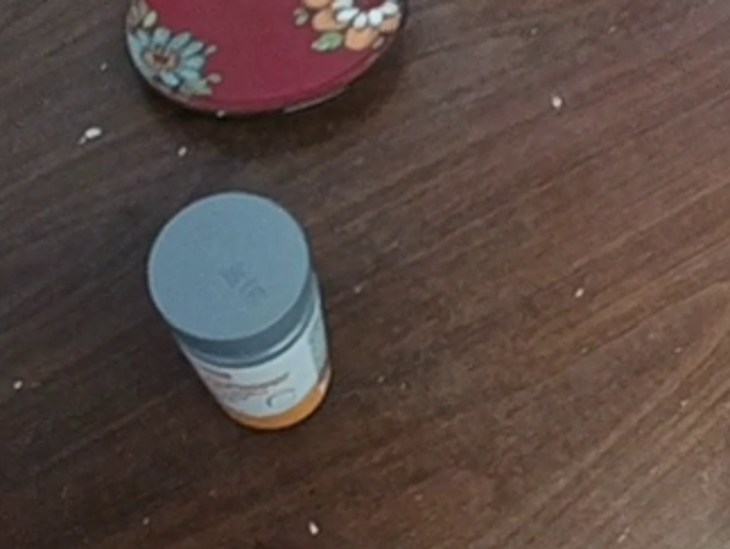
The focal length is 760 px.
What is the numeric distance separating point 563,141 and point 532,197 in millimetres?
41

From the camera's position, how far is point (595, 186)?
372 millimetres

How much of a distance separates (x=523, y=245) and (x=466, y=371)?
0.070 m

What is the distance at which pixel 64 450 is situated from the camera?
0.317 meters

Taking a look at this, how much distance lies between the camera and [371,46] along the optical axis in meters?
0.395

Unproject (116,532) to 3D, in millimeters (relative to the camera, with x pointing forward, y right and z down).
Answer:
(301, -107, 109)

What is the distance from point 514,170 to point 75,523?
0.267 metres

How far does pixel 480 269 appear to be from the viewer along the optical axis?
13.90 inches

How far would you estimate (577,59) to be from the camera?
0.410 meters

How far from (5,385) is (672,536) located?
12.14 inches

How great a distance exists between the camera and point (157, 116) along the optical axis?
39.6cm

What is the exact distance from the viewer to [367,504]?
12.05 inches

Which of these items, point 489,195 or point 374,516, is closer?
point 374,516

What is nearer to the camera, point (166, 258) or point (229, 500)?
point (166, 258)

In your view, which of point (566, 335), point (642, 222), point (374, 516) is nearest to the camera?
point (374, 516)

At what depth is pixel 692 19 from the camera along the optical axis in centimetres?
42.6

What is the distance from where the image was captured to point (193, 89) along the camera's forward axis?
39.0 cm

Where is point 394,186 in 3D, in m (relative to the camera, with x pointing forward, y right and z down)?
(0.373, 0.014, -0.043)

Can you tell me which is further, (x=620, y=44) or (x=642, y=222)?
(x=620, y=44)

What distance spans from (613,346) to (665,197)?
0.090 metres

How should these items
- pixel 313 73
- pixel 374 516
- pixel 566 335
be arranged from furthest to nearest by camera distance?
pixel 313 73
pixel 566 335
pixel 374 516

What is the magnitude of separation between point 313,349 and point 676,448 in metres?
0.170

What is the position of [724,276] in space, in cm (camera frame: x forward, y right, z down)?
(34.8, 17.8, 0.2)
